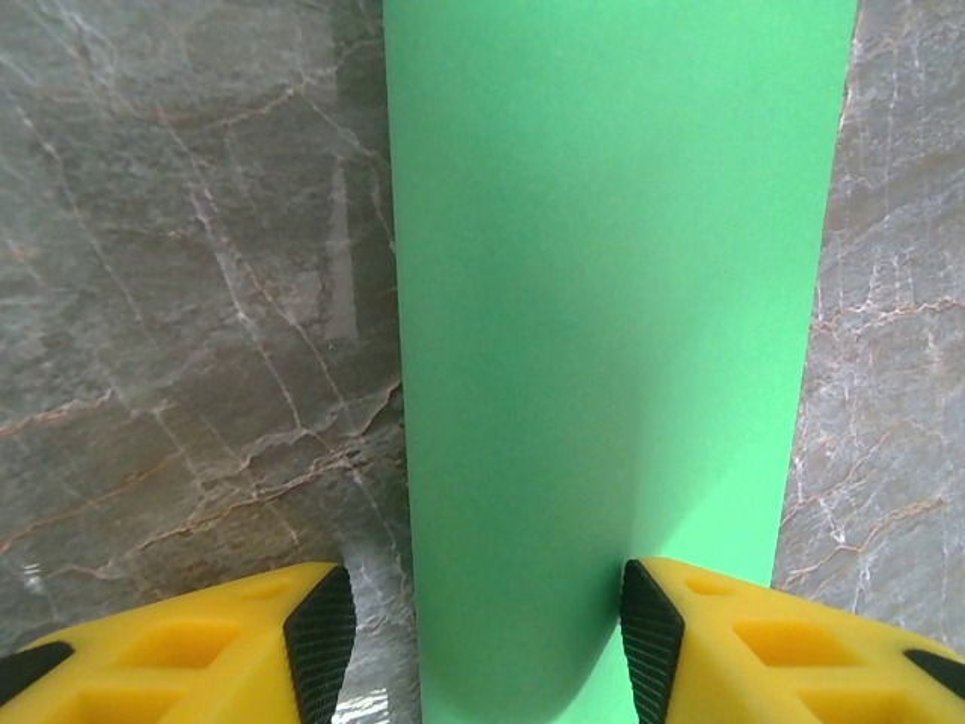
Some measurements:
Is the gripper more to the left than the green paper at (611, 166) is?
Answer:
yes
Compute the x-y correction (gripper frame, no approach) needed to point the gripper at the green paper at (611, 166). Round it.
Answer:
2 cm right; 6 cm up
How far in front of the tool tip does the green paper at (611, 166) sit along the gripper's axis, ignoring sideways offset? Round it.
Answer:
around 2 cm
